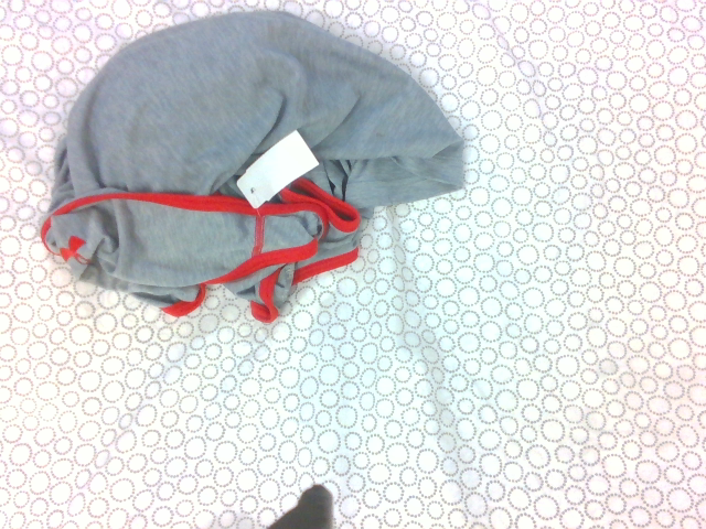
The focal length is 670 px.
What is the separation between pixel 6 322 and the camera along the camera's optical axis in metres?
0.441

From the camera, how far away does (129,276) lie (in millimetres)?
400

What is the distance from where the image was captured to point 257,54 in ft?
1.258

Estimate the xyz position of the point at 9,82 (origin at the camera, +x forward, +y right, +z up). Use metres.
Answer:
(0.454, -0.232, 0.119)

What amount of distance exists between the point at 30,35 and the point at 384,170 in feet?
0.848

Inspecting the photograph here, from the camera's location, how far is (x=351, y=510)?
1.396 ft

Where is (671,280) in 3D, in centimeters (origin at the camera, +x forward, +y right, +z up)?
(43.3, 20.3, -1.4)

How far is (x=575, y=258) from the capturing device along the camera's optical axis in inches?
17.16

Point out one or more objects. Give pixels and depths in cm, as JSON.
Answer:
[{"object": "small white tag", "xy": [275, 169], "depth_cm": 39.4}]

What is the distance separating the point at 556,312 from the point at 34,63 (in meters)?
0.384

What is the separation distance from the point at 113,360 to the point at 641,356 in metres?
0.340

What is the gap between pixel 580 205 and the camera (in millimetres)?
438

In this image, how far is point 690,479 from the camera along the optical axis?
42.4 cm

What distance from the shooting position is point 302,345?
43.2 centimetres

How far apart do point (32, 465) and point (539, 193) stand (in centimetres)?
37.3
